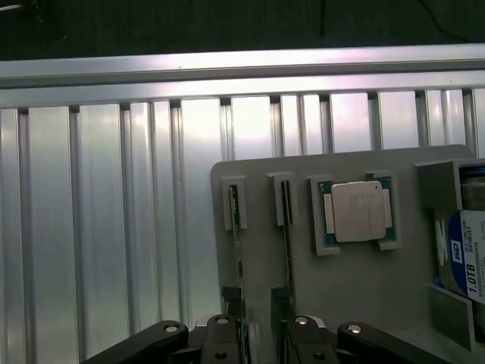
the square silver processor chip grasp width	0.038 m.
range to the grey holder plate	0.228 m.
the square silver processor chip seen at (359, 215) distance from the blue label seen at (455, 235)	0.065 m.
